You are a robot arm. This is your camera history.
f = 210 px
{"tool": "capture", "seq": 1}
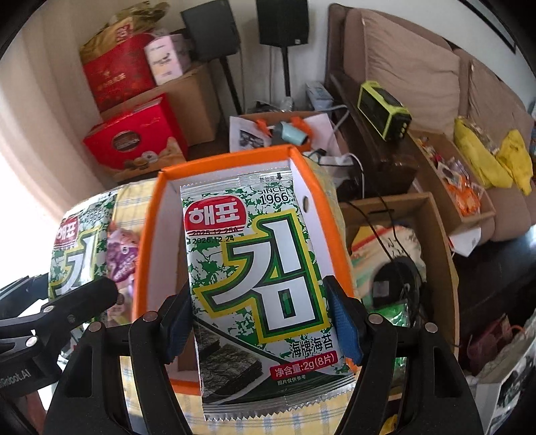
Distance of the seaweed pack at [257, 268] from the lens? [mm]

approximately 103 mm

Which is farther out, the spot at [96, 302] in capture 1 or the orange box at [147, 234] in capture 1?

the orange box at [147, 234] in capture 1

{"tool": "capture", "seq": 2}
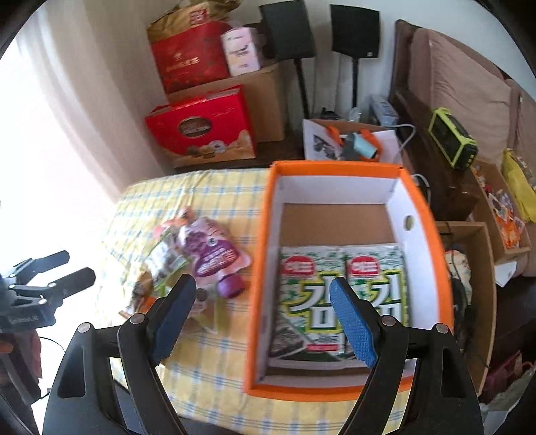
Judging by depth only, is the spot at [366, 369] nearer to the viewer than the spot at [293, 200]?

yes

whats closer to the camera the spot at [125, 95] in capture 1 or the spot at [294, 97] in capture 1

the spot at [125, 95] in capture 1

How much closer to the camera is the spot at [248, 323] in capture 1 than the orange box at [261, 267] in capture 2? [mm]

87 mm

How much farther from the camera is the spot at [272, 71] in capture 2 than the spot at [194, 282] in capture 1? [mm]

391 mm

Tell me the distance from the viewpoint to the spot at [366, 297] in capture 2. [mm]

approximately 194 mm

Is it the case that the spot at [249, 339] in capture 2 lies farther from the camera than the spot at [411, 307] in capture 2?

no

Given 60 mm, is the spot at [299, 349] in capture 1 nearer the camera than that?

no

